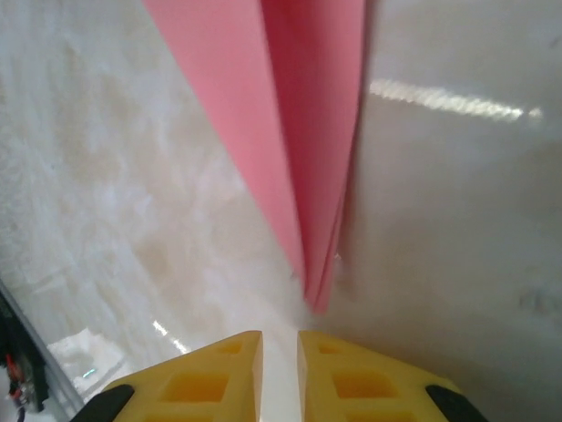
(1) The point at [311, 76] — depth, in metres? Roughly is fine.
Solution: 0.08 m.
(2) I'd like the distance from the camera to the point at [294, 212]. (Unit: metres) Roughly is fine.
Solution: Around 0.09 m.
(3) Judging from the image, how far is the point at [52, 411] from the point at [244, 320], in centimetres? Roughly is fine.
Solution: About 34 cm apart.
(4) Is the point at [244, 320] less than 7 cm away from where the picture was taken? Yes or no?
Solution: no
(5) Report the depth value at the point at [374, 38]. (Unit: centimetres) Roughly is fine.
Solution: 7 cm from the camera.
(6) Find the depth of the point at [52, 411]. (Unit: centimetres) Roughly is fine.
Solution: 34 cm, roughly.
